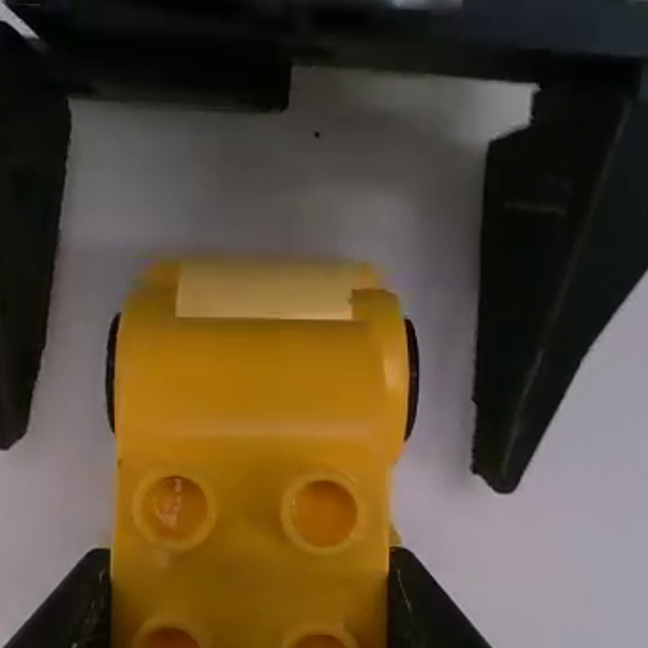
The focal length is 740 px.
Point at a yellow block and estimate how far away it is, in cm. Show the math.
Pixel: (263, 389)
Edges: (117, 514), (387, 521)
Size in the image = sqrt((387 - 117)^2 + (521 - 514)^2) = 270 px
Physical size: about 3.1 cm
Depth = focal length * physical size / size in the image = 740 * 3.1 / 270 = 8.5 cm
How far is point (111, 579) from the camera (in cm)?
8.3
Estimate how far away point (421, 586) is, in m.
0.080
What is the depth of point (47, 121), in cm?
15.3
